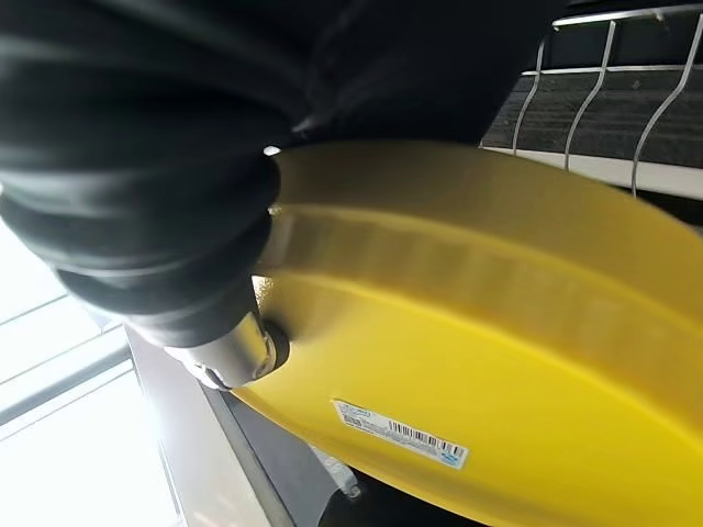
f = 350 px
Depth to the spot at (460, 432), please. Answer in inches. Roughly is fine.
5 inches.
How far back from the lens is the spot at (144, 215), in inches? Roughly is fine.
2 inches.
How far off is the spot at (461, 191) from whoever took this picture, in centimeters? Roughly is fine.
8 centimeters.
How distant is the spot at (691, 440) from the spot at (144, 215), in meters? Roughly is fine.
0.11 meters.
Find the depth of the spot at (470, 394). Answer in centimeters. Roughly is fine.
12 centimeters.
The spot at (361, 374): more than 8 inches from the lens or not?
No.
